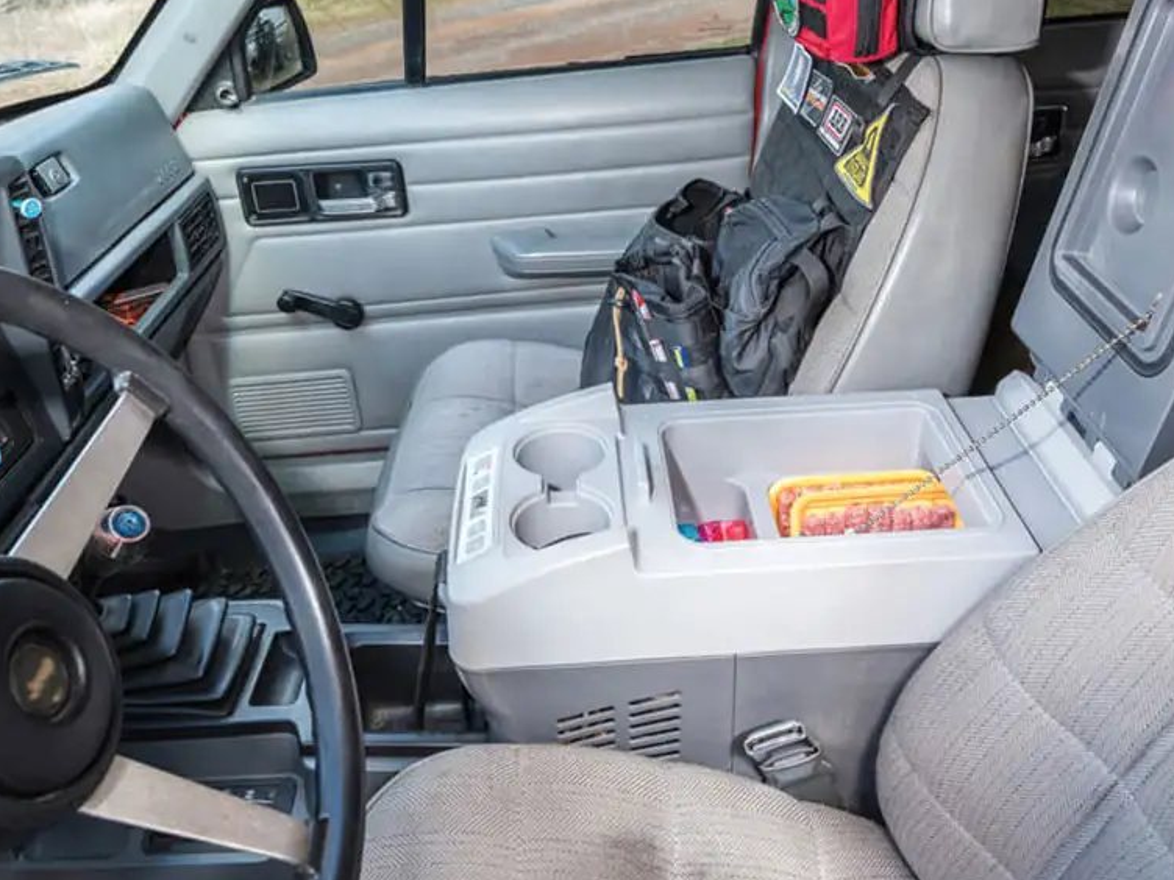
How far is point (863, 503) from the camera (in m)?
1.42
